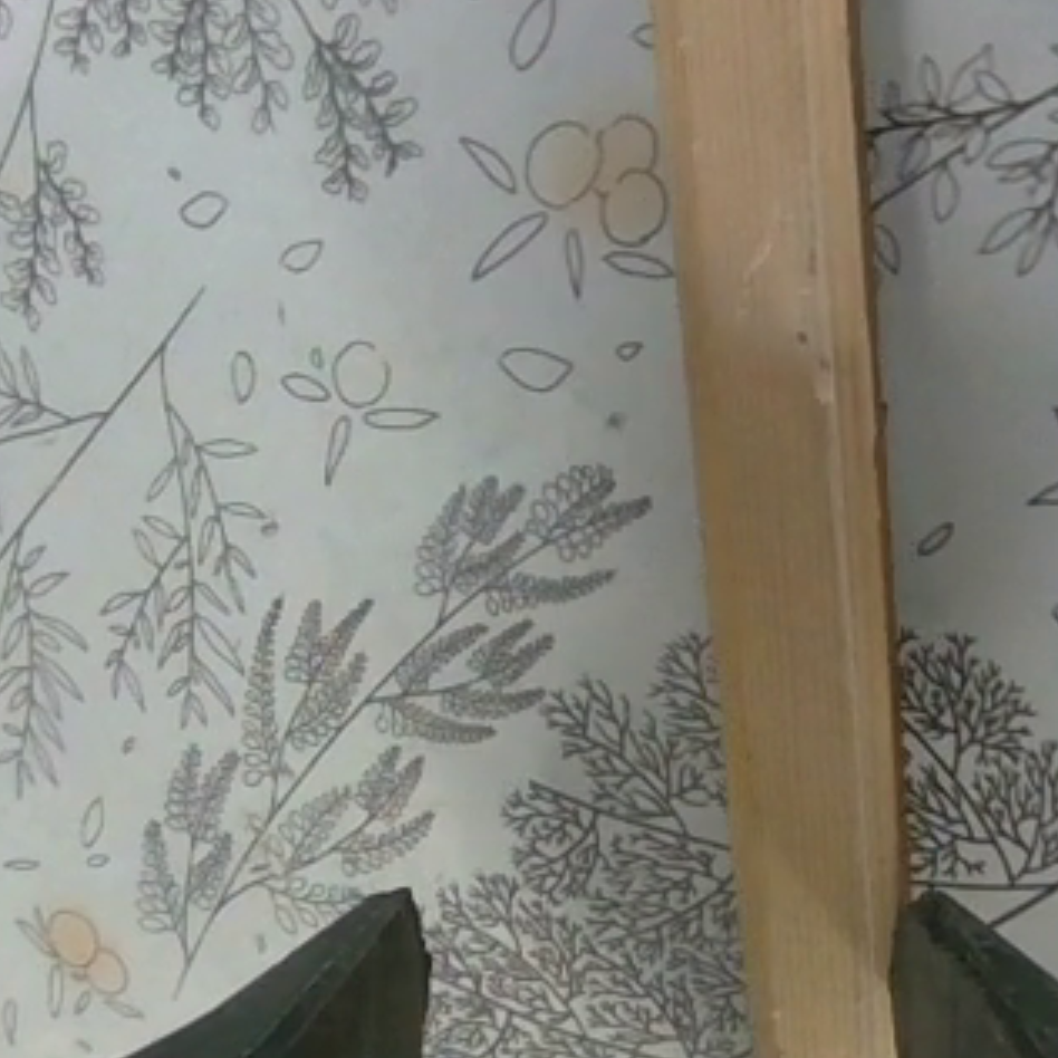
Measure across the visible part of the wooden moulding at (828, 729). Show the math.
Real size ≈ 1.8 cm
Opposite edges: (729, 738), (895, 723)
Size in the image = √((895 − 729)² + (738 − 723)²) = 167 px
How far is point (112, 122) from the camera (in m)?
0.181
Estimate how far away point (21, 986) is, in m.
0.235
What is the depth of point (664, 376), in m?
0.164
